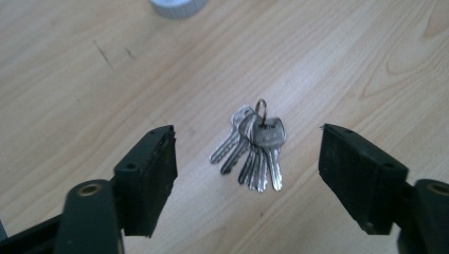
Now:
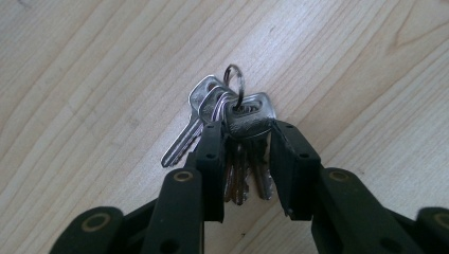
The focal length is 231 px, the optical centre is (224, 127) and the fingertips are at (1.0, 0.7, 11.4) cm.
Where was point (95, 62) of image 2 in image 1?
[171, 93]
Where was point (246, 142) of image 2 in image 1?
[265, 148]
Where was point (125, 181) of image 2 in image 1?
[181, 171]
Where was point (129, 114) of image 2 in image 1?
[190, 127]
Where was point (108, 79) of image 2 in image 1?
[178, 104]
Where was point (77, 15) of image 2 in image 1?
[164, 64]
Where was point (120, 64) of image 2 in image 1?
[187, 95]
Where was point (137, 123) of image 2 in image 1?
[194, 132]
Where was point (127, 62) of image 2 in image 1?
[192, 94]
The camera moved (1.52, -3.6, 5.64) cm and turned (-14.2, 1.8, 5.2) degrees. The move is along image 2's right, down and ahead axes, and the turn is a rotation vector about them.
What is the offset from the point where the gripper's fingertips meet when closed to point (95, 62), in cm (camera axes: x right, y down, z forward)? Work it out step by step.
Match in image 1: (171, 93)
Lens distortion: small
Corrected for the turn = (171, 93) rotated by (14.2, -1.8, -5.2) degrees = (154, 36)
Parallax in x = 154 - 95 = 59 px
Pixels from centre = 154 - 224 = -70 px
Depth = (focal length * move right - pixels from centre * move ahead) / parallax = (231 * 1.52 - (-70) * 5.64) / 59 = (351.12 - (-394.8)) / 59 = 745.92 / 59 = 12.6 cm
Right of the camera = (x - centre x) * depth / focal length = (95 - 224) * 12.6 / 231 = -7.0 cm
Down from the camera = (y - centre y) * depth / focal length = (62 - 127) * 12.6 / 231 = -3.5 cm
From the fingertips = (right, down, depth) - fingertips = (-7.0, -3.5, 12.6) - (1.0, 0.7, 11.4) = (-8.0, -4.2, 1.2) cm
Between the fingers? no
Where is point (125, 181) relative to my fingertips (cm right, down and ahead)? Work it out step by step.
Match in image 1: (181, 171)
Lens distortion: small
Corrected for the turn = (181, 171) rotated by (14.2, -1.8, -5.2) degrees = (176, 117)
Parallax in y = 117 - 181 = -64 px
Pixels from centre = 117 - 127 = -10 px
Depth = (focal length * move down - pixels from centre * move ahead) / parallax = (231 * (-3.6) - (-10) * 5.64) / (-64) = (-831.6 - (-56.4)) / (-64) = -775.2 / (-64) = 12.1 cm
Right of the camera = (x - centre x) * depth / focal length = (125 - 224) * 12.1 / 231 = -5.2 cm
Down from the camera = (y - centre y) * depth / focal length = (181 - 127) * 12.1 / 231 = 2.8 cm
From the fingertips = (right, down, depth) - fingertips = (-5.2, 2.8, 12.1) - (1.0, 0.7, 11.4) = (-6.2, 2.1, 0.7) cm
Between the fingers? no
